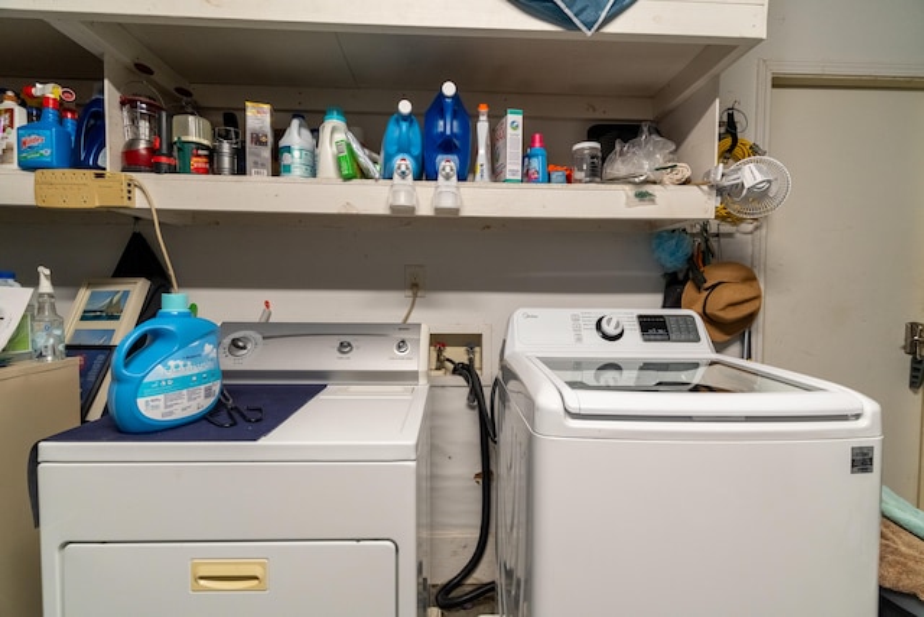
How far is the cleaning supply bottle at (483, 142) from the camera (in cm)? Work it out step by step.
Edges: (485, 103), (482, 181)
Real size ≈ 22.8 cm
Size in pixels = √((485 − 482)² + (181 − 103)²) = 78 px
Focal length ≈ 430 px
Depth = focal length × real size / size in pixels = 430 × 22.8 / 78 = 125.7 cm
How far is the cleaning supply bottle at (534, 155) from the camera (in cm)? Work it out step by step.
Edges: (536, 132), (535, 183)
Real size ≈ 15.1 cm
Size in pixels = √((536 − 535)² + (183 − 132)²) = 51 px
Depth = focal length × real size / size in pixels = 430 × 15.1 / 51 = 127.3 cm
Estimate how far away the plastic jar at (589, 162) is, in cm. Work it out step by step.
Edges: (587, 141), (587, 182)
Real size ≈ 13.0 cm
Size in pixels = 182 − 141 = 41 px
Depth = focal length × real size / size in pixels = 430 × 13.0 / 41 = 136.3 cm
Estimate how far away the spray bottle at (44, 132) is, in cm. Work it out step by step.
Edges: (45, 83), (44, 169)
Real size ≈ 22.4 cm
Size in pixels = √((45 − 44)² + (169 − 83)²) = 86 px
Depth = focal length × real size / size in pixels = 430 × 22.4 / 86 = 112.0 cm
